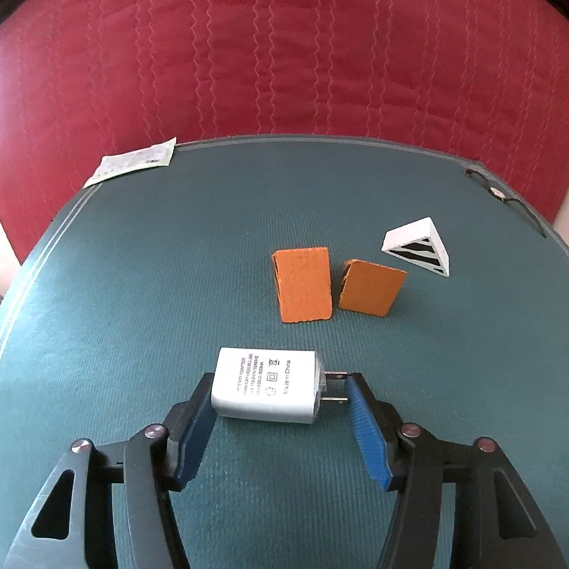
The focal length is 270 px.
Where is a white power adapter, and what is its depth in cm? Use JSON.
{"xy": [268, 385], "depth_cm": 10.3}
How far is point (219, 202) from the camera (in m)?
0.24
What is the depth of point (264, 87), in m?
0.33
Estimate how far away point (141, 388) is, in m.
0.12
